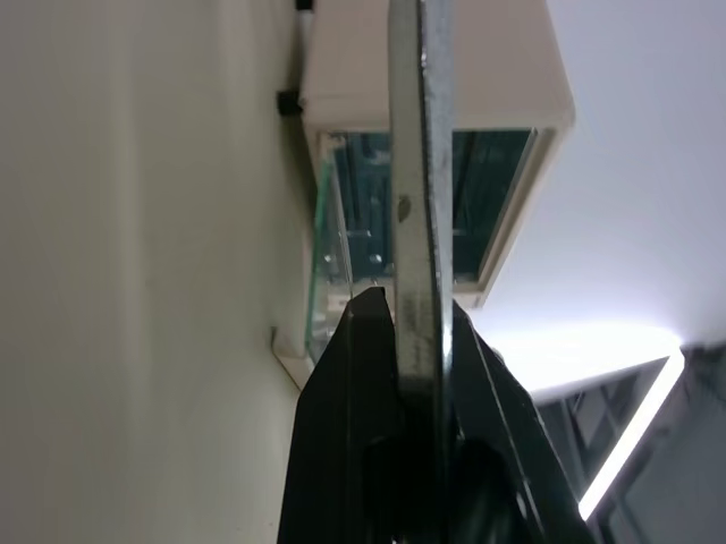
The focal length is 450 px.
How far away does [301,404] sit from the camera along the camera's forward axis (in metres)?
0.064

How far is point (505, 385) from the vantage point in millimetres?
65

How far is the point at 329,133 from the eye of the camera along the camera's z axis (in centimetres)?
33.6

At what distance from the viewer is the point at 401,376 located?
62 millimetres

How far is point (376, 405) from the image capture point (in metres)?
0.062

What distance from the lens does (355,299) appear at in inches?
3.27

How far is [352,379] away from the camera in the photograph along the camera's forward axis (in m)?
0.066

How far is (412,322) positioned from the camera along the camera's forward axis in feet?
0.198

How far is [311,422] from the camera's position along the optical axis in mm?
61
